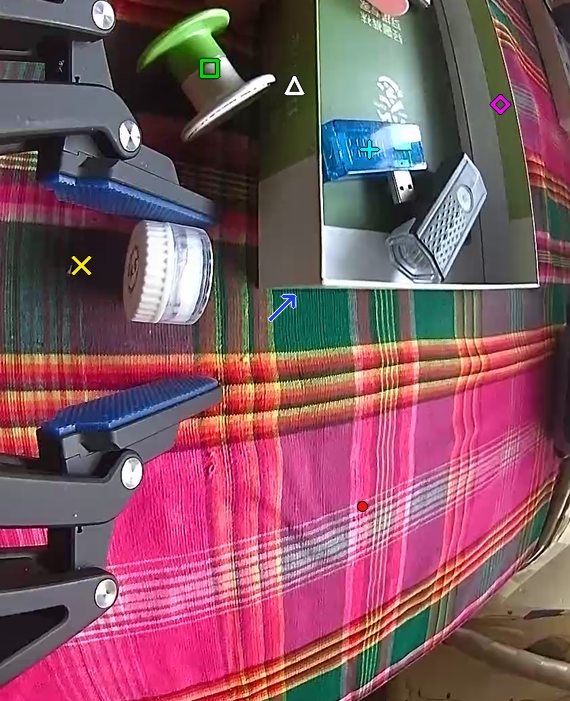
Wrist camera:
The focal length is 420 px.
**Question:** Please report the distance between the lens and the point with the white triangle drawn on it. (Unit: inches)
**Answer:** Estimated at 4.4 inches.

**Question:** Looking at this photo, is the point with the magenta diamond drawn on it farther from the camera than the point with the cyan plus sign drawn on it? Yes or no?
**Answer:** yes

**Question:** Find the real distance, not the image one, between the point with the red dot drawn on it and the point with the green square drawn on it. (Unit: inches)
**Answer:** ~7.0 inches

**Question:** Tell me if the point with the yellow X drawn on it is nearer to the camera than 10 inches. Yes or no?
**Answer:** yes

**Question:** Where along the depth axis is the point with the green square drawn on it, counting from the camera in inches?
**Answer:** 3.9 inches from the camera.

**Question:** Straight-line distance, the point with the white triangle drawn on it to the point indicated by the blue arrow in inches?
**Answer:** 2.9 inches

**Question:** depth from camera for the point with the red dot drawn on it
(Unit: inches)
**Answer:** Around 6.9 inches.

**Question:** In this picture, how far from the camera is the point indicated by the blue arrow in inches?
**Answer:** About 5.9 inches from the camera.

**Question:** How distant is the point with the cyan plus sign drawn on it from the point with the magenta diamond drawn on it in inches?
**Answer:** Around 4.7 inches, point to point.

